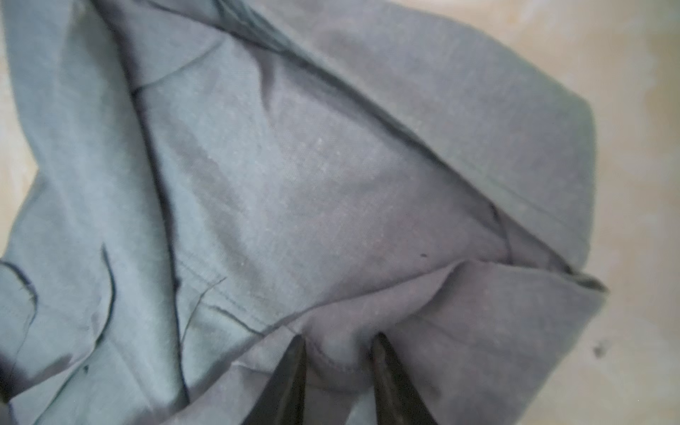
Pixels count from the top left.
what depth is the surface at (399, 373) at
(Unit: mm) Answer in a sentence. Looking through the camera, the surface at (399, 373) is about 72 mm away.
how far away is the surface at (182, 324) from the camera in this shot
(Unit: mm) Answer in a sentence. From where the picture was taken, the surface at (182, 324) is about 103 mm away.
What is the distance between the camera and the surface at (431, 202)? (Unit: mm) Answer in a sentence. The surface at (431, 202) appears at a camera distance of 87 mm.
The surface at (478, 188): less than 33 mm from camera? (Y/N) N
Guess how far the surface at (582, 195) is from the lens. (Unit: mm) Answer in a sentence. The surface at (582, 195) is at a depth of 76 mm.
Is the surface at (352, 16) less than 40 mm out from the lens? (Y/N) N
